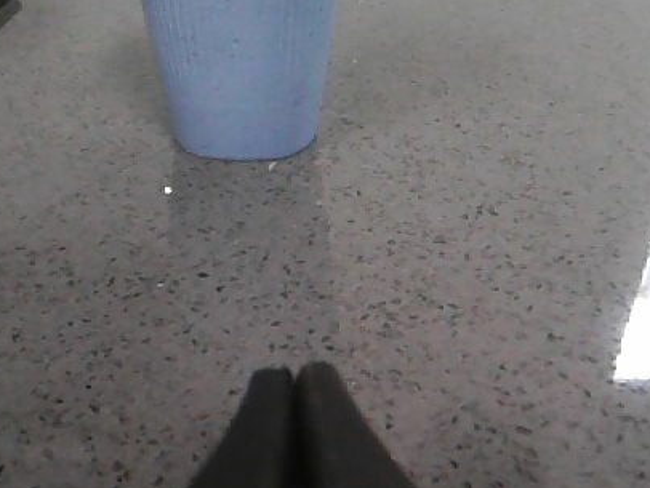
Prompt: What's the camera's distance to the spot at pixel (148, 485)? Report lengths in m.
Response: It's roughly 0.17m from the lens.

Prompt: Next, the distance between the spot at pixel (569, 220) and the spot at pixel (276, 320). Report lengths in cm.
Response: My estimate is 11cm.

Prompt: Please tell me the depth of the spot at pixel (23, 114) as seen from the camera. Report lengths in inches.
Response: It's roughly 13in from the lens.

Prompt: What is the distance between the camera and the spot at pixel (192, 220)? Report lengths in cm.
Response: It's about 26cm away.

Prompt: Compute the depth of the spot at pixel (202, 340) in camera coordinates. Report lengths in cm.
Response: The spot at pixel (202, 340) sits about 21cm away.

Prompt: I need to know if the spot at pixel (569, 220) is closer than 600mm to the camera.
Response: Yes.

